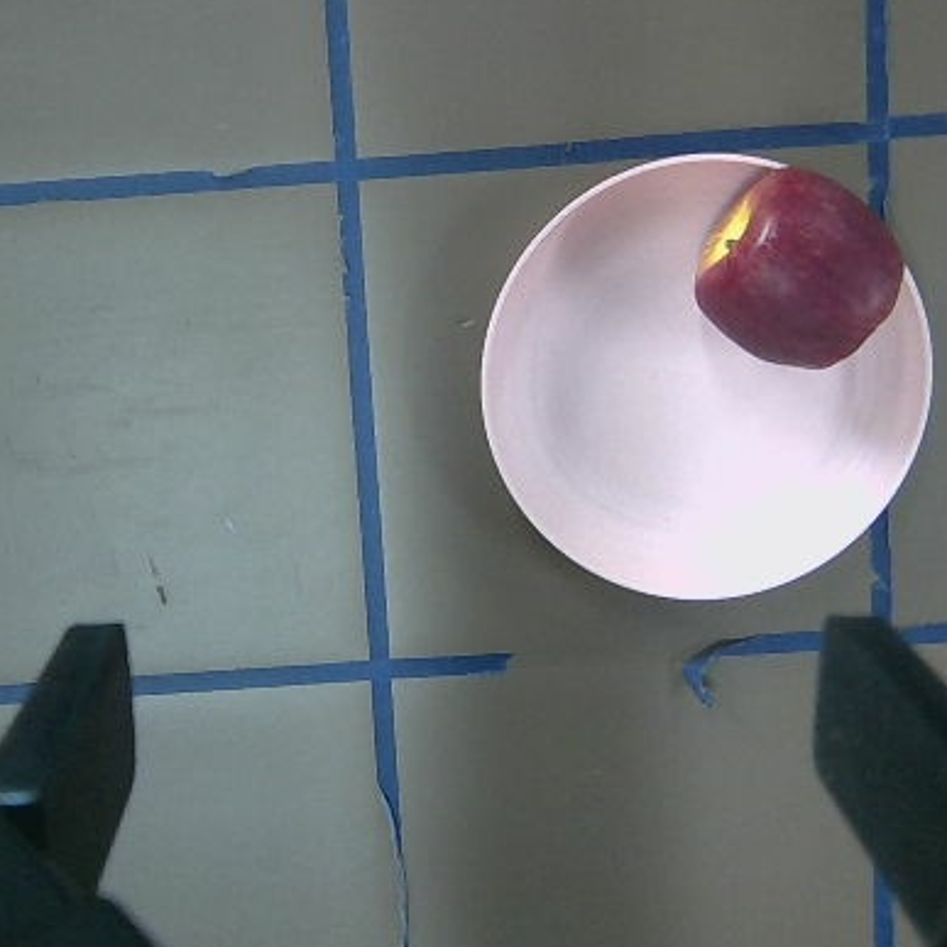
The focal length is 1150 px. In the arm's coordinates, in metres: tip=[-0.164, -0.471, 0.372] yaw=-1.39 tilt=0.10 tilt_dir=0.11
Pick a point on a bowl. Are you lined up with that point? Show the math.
Bowl: at (693, 468)
Spot straight below the gripper: (428, 372)
Error right in the picture ≈ 0.122 m
Error up in the picture ≈ -0.047 m
Picture right, in the arm's axes = (cos(yaw), sin(yaw)) = (cos(-1.39), sin(-1.39)) = (0.180, -0.984)
Picture up, in the arm's axes = (-sin(yaw), cos(yaw)) = (0.984, 0.180)
Move = error right × picture right + error up × picture up = 0.122 × (0.180, -0.984) + (-0.047) × (0.984, 0.180) = (-0.024, -0.129) m
Goal = tip + move = (-0.164, -0.471) + (-0.024, -0.129) = (-0.188, -0.600) m
Length of the move = √((-0.024)² + (-0.129)²) = 0.131 m
Lined up (within 0.02 m)? 0.131 ≥ 0.02, so no
